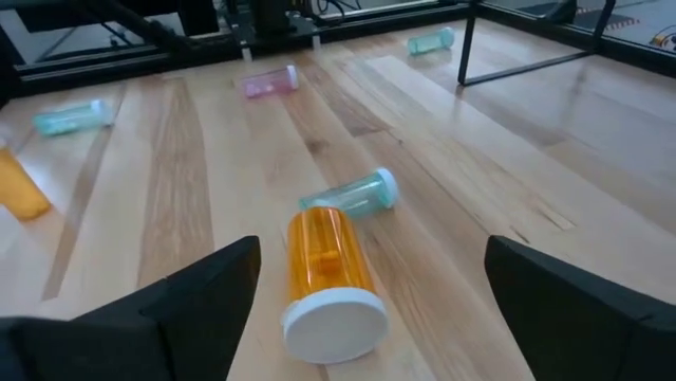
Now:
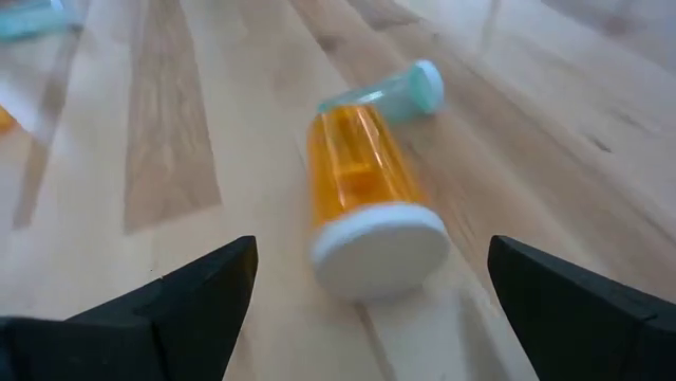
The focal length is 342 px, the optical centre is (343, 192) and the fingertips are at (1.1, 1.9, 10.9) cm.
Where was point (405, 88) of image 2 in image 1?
[369, 188]
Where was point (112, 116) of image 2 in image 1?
[132, 204]
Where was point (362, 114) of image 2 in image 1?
[333, 214]
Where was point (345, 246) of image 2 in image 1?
[309, 317]
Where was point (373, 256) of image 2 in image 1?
[330, 326]
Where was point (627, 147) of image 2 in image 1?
[547, 240]
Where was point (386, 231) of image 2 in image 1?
[338, 307]
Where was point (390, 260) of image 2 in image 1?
[343, 330]
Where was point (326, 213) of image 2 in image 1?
[297, 289]
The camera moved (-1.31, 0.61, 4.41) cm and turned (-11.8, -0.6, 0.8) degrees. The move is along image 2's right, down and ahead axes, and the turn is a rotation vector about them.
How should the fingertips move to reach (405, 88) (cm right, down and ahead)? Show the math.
Same point in image 1: (369, 188)
Lens distortion: small
Without the rotation = (369, 188) rotated by (11.8, 0.6, -0.8) degrees = (373, 116)
Parallax in x = 373 − 405 = -32 px
Pixels from centre = 373 − 343 = 30 px
Depth = (focal length × move right − pixels from centre × move ahead) ÷ parallax = (342 × (-1.31) − 30 × 4.41) ÷ (-32) = (-448.02 − 132.3) ÷ (-32) = -580.32 ÷ (-32) = 18.1 cm
Right of the camera = (x − centre x) × depth ÷ focal length = (405 − 343) × 18.1 ÷ 342 = 3.3 cm
Down from the camera = (y − centre y) × depth ÷ focal length = (88 − 192) × 18.1 ÷ 342 = -5.5 cm
From the fingertips = (right, down, depth) − fingertips = (3.3, -5.5, 18.1) − (1.1, 1.9, 10.9) = (2.2, -7.4, 7.2) cm
If I closed now, would that point be between the fingertips? no
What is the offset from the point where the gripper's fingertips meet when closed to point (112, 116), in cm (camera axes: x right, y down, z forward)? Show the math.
Same point in image 1: (132, 204)
Lens distortion: small
Without the rotation = (132, 204) rotated by (11.8, 0.6, -0.8) degrees = (134, 136)
Parallax in x = 134 − 112 = 22 px
Pixels from centre = 134 − 343 = -209 px
Depth = (focal length × move right − pixels from centre × move ahead) ÷ parallax = (342 × (-1.31) − (-209) × 4.41) ÷ 22 = (-448.02 − (-921.69)) ÷ 22 = 473.67 ÷ 22 = 21.5 cm
Right of the camera ≈ -14.7 cm
Down from the camera ≈ -4.8 cm
From the fingertips = (right, down, depth) − fingertips = (-14.7, -4.8, 21.5) − (1.1, 1.9, 10.9) = (-15.8, -6.7, 10.6) cm
If I closed now, would that point be between the fingertips? no
